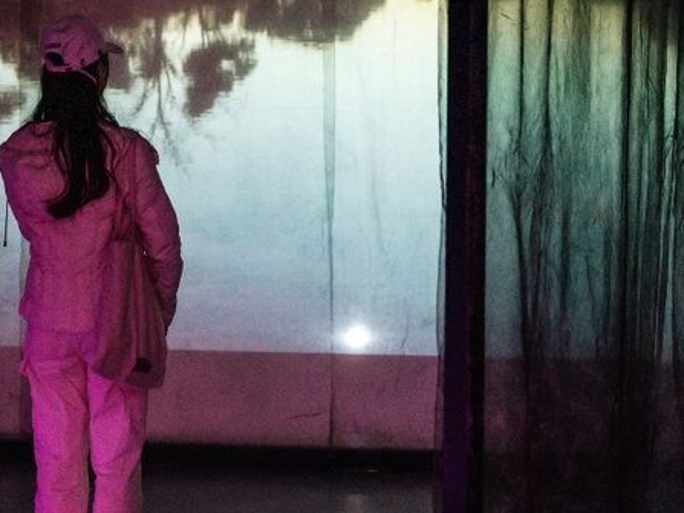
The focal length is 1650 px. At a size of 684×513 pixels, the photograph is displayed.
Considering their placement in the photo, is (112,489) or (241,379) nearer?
(112,489)

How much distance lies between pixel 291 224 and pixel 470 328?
8.52 ft

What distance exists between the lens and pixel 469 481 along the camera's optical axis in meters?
3.63

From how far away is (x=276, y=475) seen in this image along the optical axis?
6.18 metres

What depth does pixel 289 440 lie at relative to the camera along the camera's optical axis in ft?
20.7

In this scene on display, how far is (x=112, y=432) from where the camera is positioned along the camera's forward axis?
425 cm

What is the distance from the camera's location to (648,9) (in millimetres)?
4266

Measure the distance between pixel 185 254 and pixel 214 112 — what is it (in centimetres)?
55

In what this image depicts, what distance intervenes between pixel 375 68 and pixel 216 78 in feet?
1.97

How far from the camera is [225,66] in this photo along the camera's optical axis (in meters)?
6.15

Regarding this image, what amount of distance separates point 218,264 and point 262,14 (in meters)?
0.95

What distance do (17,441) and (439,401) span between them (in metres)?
3.16

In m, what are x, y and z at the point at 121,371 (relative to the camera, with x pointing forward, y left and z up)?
(4.17, 0.56, -0.29)

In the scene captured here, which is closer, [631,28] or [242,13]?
[631,28]

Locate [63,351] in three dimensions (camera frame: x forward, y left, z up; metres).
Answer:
(4.21, 0.71, -0.24)

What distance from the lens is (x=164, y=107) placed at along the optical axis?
616cm

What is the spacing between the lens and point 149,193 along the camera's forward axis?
418cm

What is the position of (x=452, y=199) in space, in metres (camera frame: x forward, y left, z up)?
(3.57, -0.24, 0.12)

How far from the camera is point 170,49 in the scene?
6.17m

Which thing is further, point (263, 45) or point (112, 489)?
point (263, 45)

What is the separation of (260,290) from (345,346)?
38 centimetres
